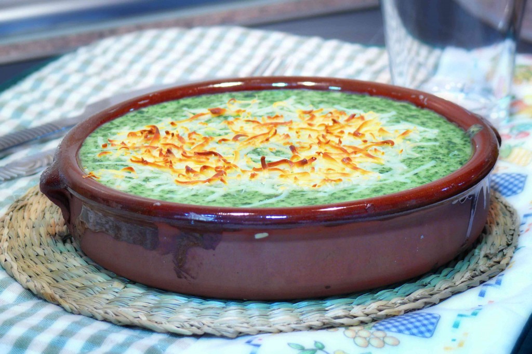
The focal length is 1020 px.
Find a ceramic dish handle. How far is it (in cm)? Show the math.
Pixel: (56, 189)
Endpoints: (48, 167), (68, 223)
Size in the image = √((68 - 48)² + (223 - 167)²) = 59 px
Real size ≈ 2.4 cm
Depth = focal length · real size / size in the image = 1020 · 2.4 / 59 = 41.5 cm
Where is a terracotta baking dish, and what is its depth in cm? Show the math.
Pixel: (276, 233)
Endpoints: (66, 220), (487, 211)
Size in the image = √((487 - 66)² + (220 - 211)²) = 421 px
Real size ≈ 15.5 cm
Depth = focal length · real size / size in the image = 1020 · 15.5 / 421 = 37.6 cm
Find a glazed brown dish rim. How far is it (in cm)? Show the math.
Pixel: (285, 214)
Endpoints: (62, 162), (495, 153)
Size in the image = √((495 - 62)² + (162 - 153)²) = 433 px
Real size ≈ 16.6 cm
Depth = focal length · real size / size in the image = 1020 · 16.6 / 433 = 39.1 cm
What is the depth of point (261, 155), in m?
0.432
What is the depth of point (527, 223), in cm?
44.3
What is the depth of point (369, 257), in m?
0.372
